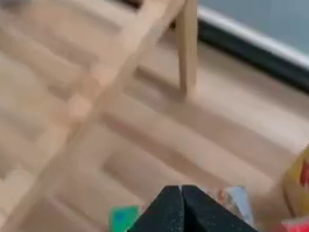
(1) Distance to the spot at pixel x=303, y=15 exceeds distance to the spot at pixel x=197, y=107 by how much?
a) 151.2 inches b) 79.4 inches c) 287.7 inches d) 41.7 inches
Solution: d) 41.7 inches
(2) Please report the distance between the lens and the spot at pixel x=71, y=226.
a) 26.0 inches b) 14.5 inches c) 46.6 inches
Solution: b) 14.5 inches
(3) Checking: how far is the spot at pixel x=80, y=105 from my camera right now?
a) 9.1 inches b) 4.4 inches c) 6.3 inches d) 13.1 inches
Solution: a) 9.1 inches
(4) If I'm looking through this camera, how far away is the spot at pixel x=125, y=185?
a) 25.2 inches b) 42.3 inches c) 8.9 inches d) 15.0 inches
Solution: d) 15.0 inches
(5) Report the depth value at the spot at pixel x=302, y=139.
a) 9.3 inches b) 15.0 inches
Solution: b) 15.0 inches
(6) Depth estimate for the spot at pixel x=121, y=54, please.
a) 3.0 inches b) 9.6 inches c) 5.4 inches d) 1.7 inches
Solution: b) 9.6 inches
